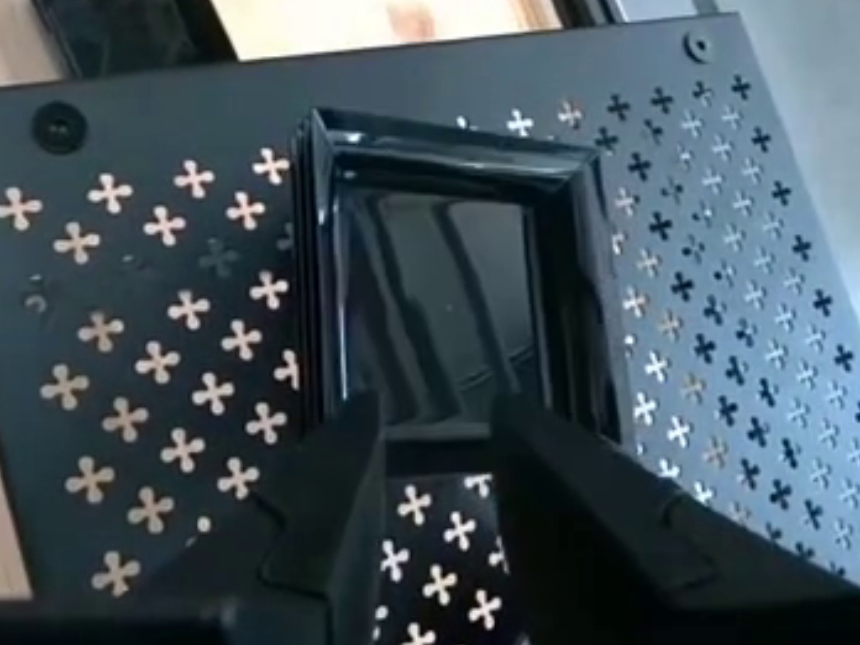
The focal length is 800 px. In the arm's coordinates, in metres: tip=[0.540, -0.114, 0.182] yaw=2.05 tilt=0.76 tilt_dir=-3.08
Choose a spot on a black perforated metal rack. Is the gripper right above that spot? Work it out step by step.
Black perforated metal rack: at (117, 238)
Where the gripper would land: (208, 494)
Gap right in the image ~ -0.044 m
Gap up in the image ~ 0.035 m
Image right, in the arm's axes = (cos(yaw), sin(yaw)) = (cos(2.05), sin(2.05)) = (-0.461, 0.887)
Image up, in the arm's axes = (-sin(yaw), cos(yaw)) = (-0.887, -0.461)
Move = gap right * image right + gap up * image up = -0.044 * (-0.461, 0.887) + 0.035 * (-0.887, -0.461) = (-0.011, -0.055) m
New position = tip + move = (0.540, -0.114) + (-0.011, -0.055) = (0.529, -0.169) m
Distance to move = sqrt((-0.011)**2 + (-0.055)**2) = 0.056 m
Lined up (within 0.02 m)? 0.056 >= 0.02, so no
